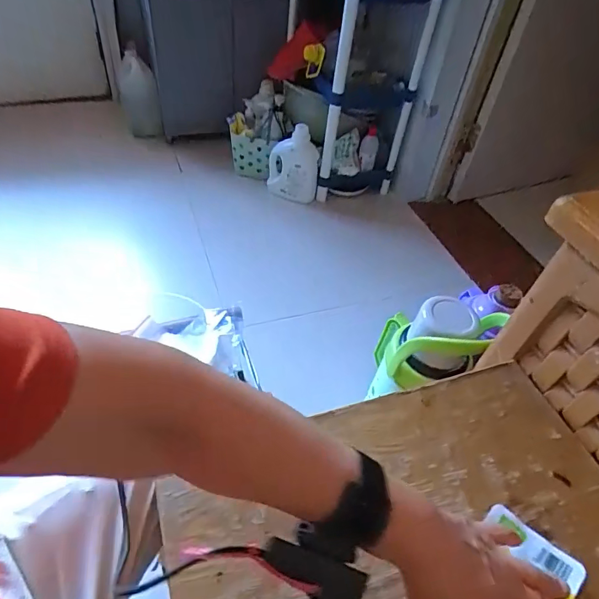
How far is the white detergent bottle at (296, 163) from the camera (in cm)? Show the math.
Opposite edges: (298, 123), (290, 200)
Actual size ~ 28.4 cm
Apparent size = sqrt((298 - 290)**2 + (200 - 123)**2) = 77 px
Focal length ~ 440 px
Distance = focal length * actual size / apparent size = 440 * 28.4 / 77 = 162.3 cm
